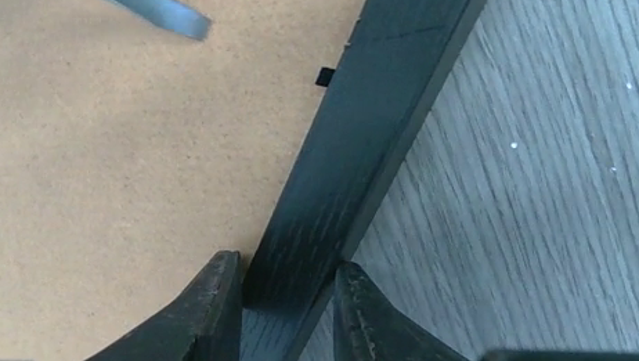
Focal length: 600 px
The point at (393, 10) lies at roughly 5 inches from the camera.
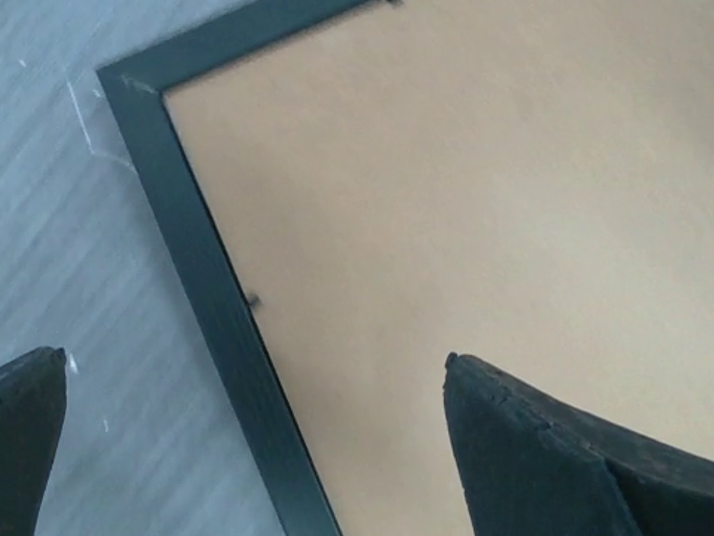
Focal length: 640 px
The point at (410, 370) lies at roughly 9 inches from the camera.
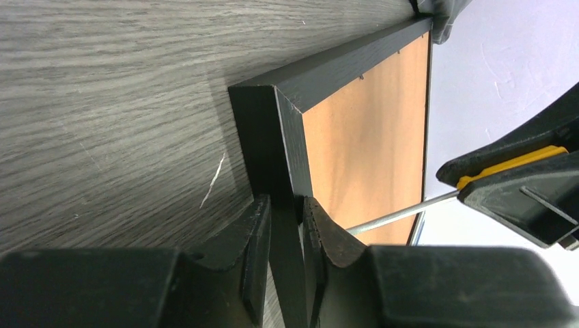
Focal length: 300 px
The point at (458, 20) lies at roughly 24 inches from the camera.
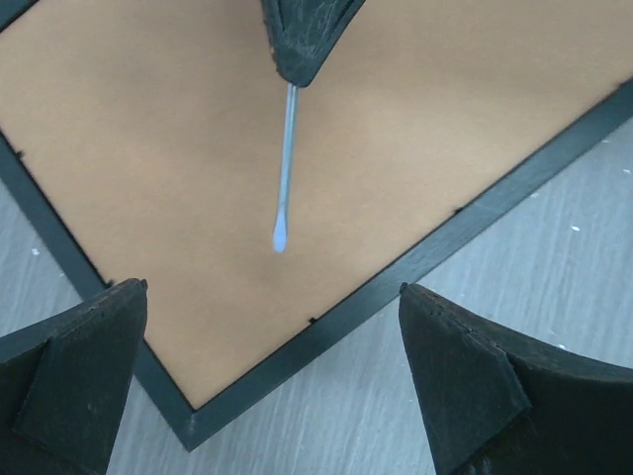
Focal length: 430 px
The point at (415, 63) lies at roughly 11 inches from the camera.
